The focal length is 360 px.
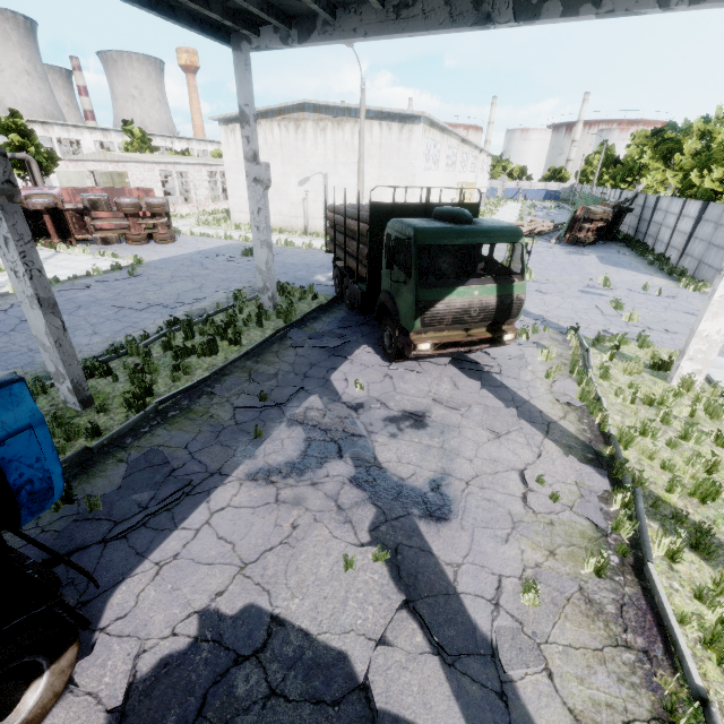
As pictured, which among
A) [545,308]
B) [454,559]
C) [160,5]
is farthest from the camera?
[545,308]

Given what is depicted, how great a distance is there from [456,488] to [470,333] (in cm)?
399

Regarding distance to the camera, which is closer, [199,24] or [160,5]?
[160,5]

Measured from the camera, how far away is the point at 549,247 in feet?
90.7

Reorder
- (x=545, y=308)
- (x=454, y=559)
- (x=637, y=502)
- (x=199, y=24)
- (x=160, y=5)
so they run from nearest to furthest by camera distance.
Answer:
(x=454, y=559)
(x=637, y=502)
(x=160, y=5)
(x=199, y=24)
(x=545, y=308)

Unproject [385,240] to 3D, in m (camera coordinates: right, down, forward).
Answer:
(0.59, -3.09, 9.19)

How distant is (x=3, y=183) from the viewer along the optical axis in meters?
5.75

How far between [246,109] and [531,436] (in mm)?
11799

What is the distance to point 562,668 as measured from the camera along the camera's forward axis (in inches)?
154

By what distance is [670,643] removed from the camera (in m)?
4.16

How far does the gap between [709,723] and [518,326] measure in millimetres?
10716

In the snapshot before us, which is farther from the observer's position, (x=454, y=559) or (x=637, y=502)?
(x=637, y=502)

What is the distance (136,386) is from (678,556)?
10.5 m

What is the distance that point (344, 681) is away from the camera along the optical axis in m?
3.74

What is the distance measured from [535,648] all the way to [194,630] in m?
3.86

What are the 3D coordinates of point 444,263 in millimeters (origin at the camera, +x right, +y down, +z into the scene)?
(2305, -2781, 10172)

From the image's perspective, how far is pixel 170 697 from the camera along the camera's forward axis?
3615 millimetres

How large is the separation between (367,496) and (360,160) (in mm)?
19901

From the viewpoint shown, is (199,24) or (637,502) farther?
(199,24)

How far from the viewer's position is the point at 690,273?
2045 centimetres

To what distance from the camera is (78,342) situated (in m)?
10.7

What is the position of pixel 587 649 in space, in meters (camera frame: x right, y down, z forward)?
(2.54, 3.25, 4.08)

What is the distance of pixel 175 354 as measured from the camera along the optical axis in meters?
9.83
